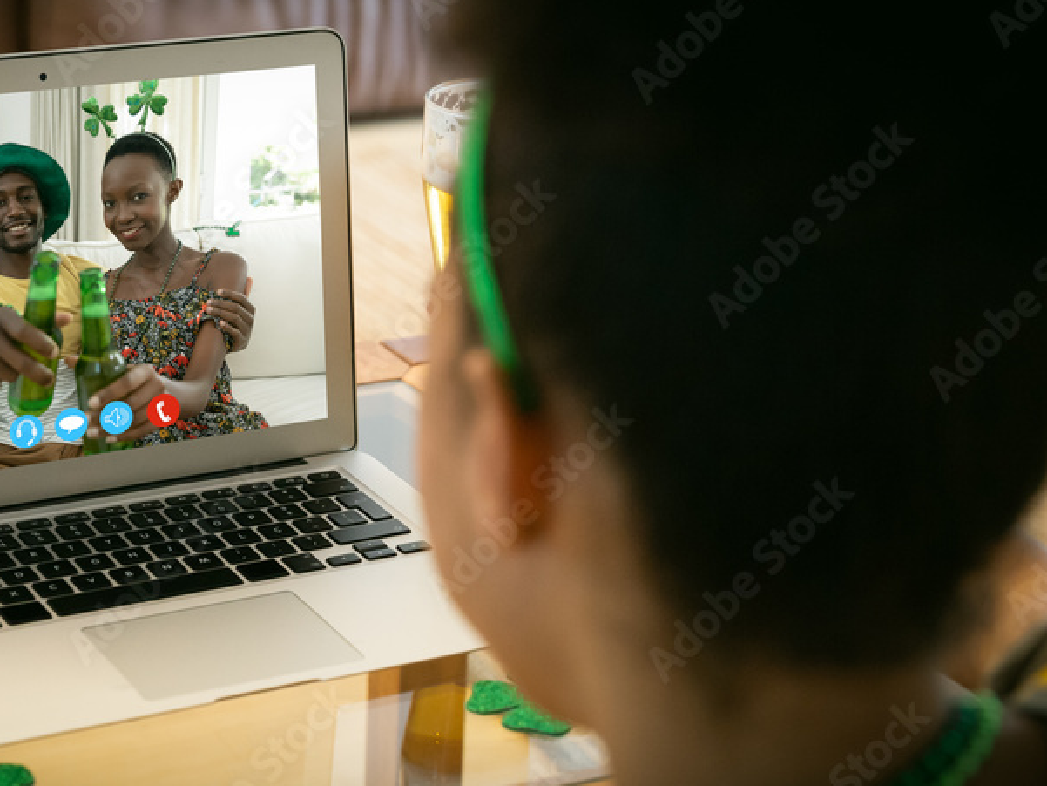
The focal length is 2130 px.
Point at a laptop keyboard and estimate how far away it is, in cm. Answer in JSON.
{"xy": [112, 555], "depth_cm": 102.6}
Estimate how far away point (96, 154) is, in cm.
106.6
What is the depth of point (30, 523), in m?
1.053
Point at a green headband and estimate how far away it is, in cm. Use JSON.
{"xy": [483, 260], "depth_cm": 67.5}
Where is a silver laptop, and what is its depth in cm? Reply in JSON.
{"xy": [68, 527], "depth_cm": 105.2}
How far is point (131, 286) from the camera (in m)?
1.077
